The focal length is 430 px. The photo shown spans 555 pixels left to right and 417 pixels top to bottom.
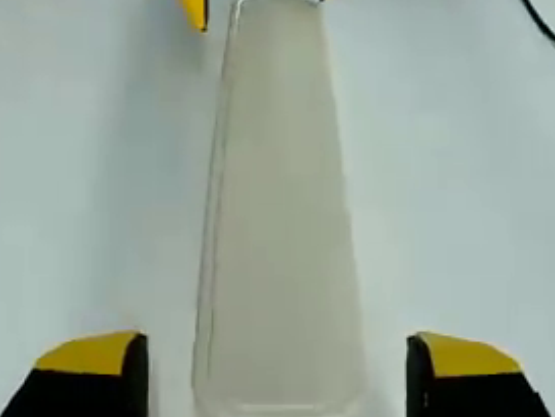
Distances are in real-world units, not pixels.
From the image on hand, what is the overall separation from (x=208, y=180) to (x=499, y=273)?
14.9 centimetres

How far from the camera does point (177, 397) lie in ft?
0.480

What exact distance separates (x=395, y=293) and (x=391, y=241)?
0.088 feet

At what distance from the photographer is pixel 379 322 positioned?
0.564 ft

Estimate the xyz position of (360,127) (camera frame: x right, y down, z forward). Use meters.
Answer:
(0.047, -0.045, 0.234)

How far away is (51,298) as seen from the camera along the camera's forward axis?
16.0cm

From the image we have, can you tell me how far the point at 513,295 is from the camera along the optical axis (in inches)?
7.20

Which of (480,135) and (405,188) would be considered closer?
(405,188)

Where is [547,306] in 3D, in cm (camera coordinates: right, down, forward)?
(13.3, 5.4, 18.0)

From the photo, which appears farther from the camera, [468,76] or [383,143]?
[468,76]

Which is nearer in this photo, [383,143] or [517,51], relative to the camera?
[383,143]

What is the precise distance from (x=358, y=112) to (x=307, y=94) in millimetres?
31

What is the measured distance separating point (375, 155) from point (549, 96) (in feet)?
0.589

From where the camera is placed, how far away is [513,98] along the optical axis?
269 millimetres

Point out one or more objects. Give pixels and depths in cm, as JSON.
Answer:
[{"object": "closed cutlery case", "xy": [283, 218], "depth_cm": 19.4}, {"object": "white bench", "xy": [549, 269], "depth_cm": 19.2}]

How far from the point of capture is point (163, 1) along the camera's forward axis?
288mm

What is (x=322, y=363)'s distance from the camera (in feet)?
0.524

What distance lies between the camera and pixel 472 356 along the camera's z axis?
9.1cm
